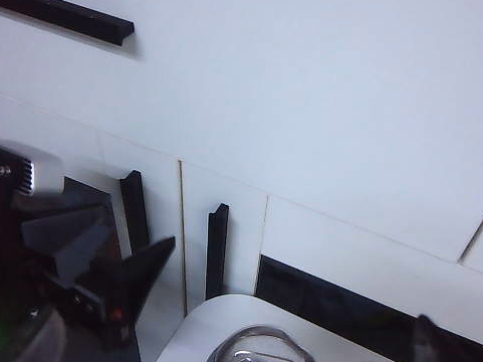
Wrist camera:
Q1. What distance is the horizontal black bar @ (x=101, y=26) from the robot's fingertips?
Options: 214mm | 99mm | 462mm | 46mm
A1. 214mm

